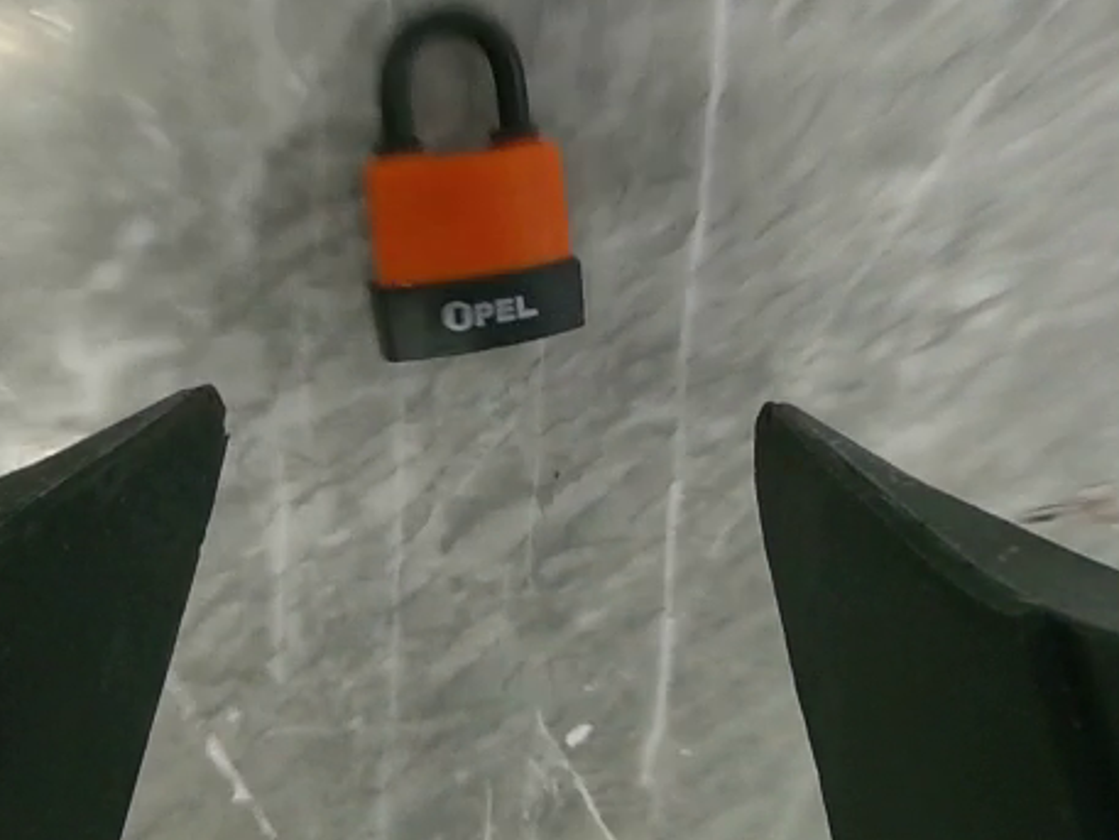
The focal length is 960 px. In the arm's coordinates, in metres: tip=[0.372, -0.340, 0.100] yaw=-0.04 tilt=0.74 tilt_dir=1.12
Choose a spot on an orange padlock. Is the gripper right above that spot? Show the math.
Orange padlock: at (471, 214)
Spot straight below the gripper: (406, 331)
Gap right in the picture ≈ 0.014 m
Gap up in the picture ≈ 0.024 m
Picture right, in the arm's axes = (cos(yaw), sin(yaw)) = (cos(-0.04), sin(-0.04)) = (0.999, -0.040)
Picture up, in the arm's axes = (-sin(yaw), cos(yaw)) = (0.040, 0.999)
Move = gap right * picture right + gap up * picture up = 0.014 * (0.999, -0.040) + 0.024 * (0.040, 0.999) = (0.015, 0.023) m
Target = tip + move = (0.372, -0.340) + (0.015, 0.023) = (0.387, -0.317) m
Length of the move = sqrt(0.015^2 + 0.023^2) = 0.027 m
Lined up (within 0.02 m)? 0.027 >= 0.02, so no
